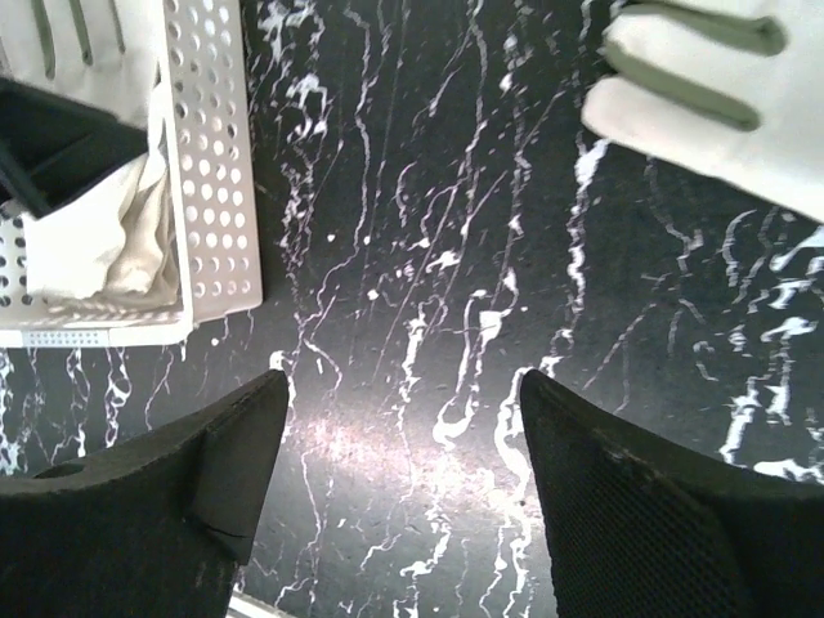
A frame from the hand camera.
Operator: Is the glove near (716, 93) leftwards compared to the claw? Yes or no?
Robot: no
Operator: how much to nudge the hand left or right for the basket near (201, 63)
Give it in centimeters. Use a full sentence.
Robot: Centering the tool tip on the basket near (201, 63) calls for a sideways translation of 12.6 cm left.
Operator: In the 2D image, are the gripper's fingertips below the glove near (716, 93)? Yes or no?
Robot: Yes.
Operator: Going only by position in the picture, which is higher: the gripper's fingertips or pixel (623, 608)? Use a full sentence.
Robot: In the picture, the gripper's fingertips appear higher than pixel (623, 608).
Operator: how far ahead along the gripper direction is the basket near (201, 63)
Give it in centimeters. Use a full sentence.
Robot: Along the tool axis, the basket near (201, 63) sits beyond the tool tip by 22.9 cm.
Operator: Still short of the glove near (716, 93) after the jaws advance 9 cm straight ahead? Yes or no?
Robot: yes
